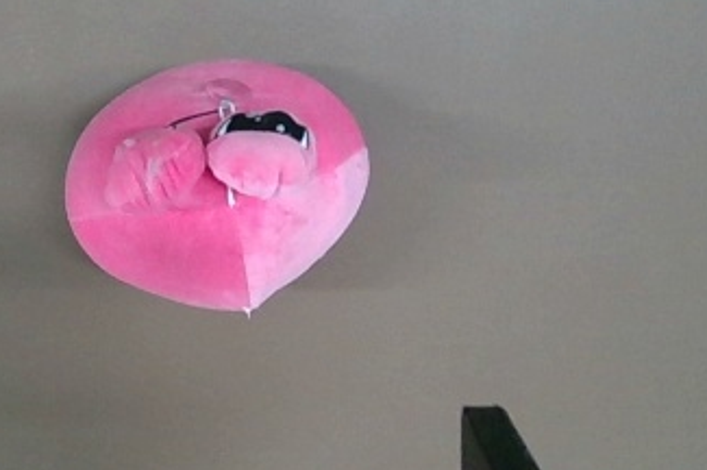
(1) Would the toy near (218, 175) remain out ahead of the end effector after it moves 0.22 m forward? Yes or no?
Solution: yes
